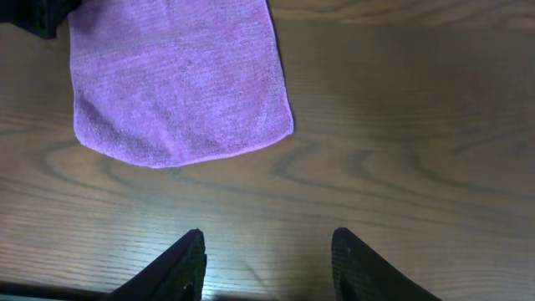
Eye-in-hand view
The gripper tips — how far from the cloth near <180, 99> (centimetres)? Tell me briefly. The gap between the jaw tips and the cloth near <180, 99> is about 31.7 centimetres.
